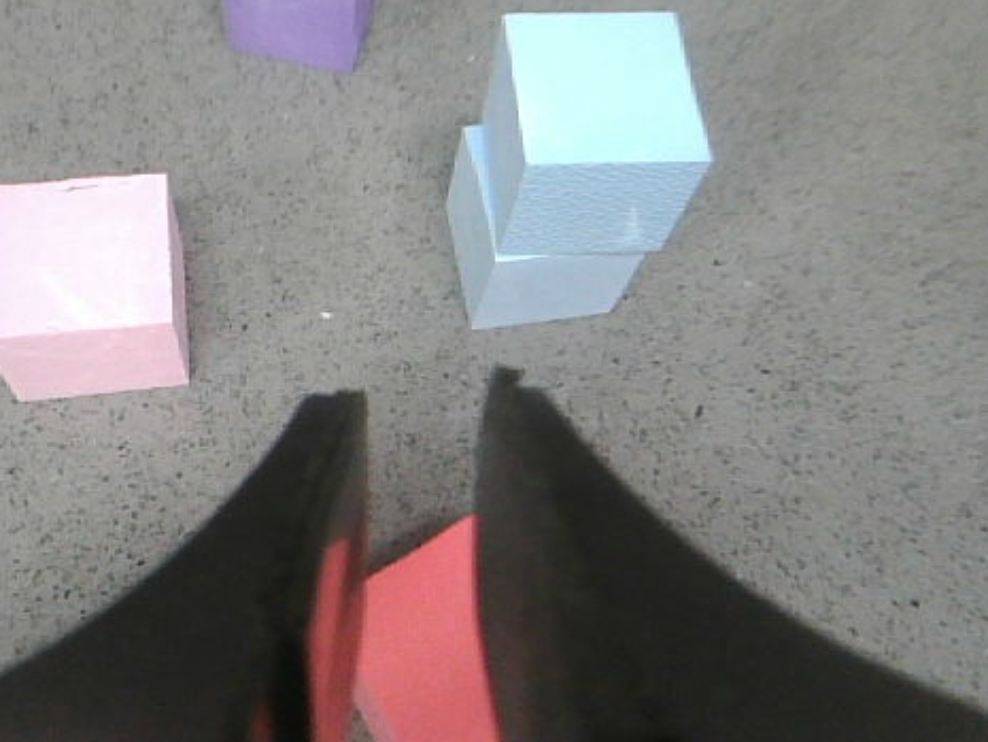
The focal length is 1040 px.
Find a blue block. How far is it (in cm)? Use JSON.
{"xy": [598, 141], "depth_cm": 32.5}
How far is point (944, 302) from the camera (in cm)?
44.7
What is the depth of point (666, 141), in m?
0.327
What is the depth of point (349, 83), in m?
0.478
